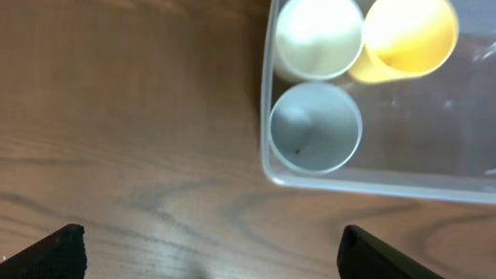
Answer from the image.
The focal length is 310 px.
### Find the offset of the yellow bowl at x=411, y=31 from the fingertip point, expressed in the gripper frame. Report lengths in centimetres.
right 19.0 cm, up 3.0 cm, forward 22.9 cm

